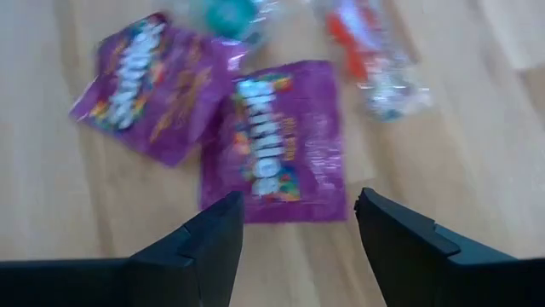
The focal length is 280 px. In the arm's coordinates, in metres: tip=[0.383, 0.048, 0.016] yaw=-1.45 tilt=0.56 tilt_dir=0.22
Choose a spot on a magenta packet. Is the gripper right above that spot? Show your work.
Magenta packet: pixel (271, 158)
Going straight down, the gripper lands at: (300, 203)
Offset right in the image ≈ -0.015 m
Offset up in the image ≈ 0.021 m
Image right, in the arm's axes = (cos(yaw), sin(yaw)) = (cos(-1.45), sin(-1.45)) = (0.121, -0.993)
Image up, in the arm's axes = (-sin(yaw), cos(yaw)) = (0.993, 0.121)
Move = offset right × image right + offset up × image up = -0.015 × (0.121, -0.993) + 0.021 × (0.993, 0.121) = (0.019, 0.017) m
Target = tip + move = (0.383, 0.048) + (0.019, 0.017) = (0.402, 0.065) m
Length of the move = √(0.019² + 0.017²) = 0.025 m
Lined up (within 0.02 m)? 0.025 ≥ 0.02, so no
